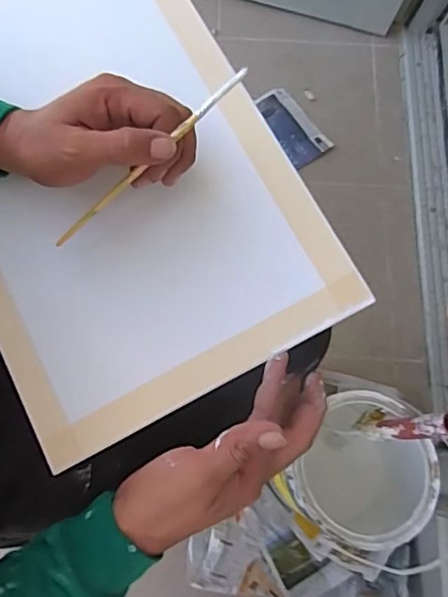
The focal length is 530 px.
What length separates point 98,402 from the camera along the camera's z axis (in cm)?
38.2

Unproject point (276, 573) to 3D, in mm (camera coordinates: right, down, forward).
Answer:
(69, 372, 766)

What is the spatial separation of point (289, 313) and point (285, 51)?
2.564ft

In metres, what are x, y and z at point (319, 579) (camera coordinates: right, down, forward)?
(0.128, 0.382, 0.774)

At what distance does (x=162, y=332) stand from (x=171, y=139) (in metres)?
0.141

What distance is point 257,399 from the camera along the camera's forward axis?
378mm

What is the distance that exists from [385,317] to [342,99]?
40.8cm

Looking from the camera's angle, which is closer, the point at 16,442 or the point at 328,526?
the point at 16,442

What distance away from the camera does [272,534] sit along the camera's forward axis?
0.785 meters

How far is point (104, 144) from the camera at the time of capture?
315mm

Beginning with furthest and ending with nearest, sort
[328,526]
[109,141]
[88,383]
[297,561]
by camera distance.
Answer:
[297,561], [328,526], [88,383], [109,141]

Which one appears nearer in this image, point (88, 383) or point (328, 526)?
point (88, 383)

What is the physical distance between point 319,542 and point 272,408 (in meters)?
0.500

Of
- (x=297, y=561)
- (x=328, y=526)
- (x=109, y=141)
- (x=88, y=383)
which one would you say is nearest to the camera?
(x=109, y=141)

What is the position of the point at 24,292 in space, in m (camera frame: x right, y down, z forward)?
(-0.152, -0.005, 0.392)

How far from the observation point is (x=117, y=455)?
396 millimetres

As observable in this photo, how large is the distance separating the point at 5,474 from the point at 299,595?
0.518 m

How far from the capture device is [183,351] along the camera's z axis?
1.273 ft

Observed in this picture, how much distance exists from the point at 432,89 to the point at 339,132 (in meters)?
0.196

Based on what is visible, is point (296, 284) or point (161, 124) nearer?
point (161, 124)

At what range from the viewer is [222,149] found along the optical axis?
1.277ft

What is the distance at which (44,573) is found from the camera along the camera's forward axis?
0.336 m

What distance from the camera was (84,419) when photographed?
0.380 m
